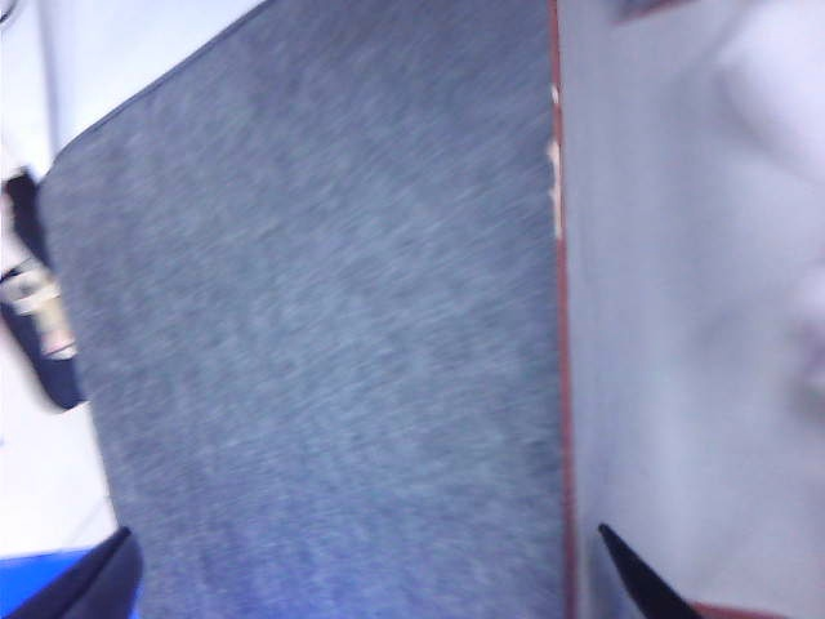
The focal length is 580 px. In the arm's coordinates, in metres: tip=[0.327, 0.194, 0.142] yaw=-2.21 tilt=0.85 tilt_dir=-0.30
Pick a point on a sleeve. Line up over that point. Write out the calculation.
Sleeve: at (322, 323)
Where the gripper would land: (491, 500)
Gap right in the image ≈ -0.060 m
Gap up in the image ≈ 0.055 m
Image right, in the arm's axes = (cos(yaw), sin(yaw)) = (cos(-2.21), sin(-2.21)) = (-0.597, -0.803)
Image up, in the arm's axes = (-sin(yaw), cos(yaw)) = (0.803, -0.597)
Move = gap right · image right + gap up · image up = -0.060 · (-0.597, -0.803) + 0.055 · (0.803, -0.597) = (0.080, 0.015) m
Goal = tip + move = (0.327, 0.194) + (0.080, 0.015) = (0.407, 0.209) m
Length of the move = √(0.080² + 0.015²) = 0.081 m
Lined up before moving (within 0.02 m)? 0.081 ≥ 0.02, so no
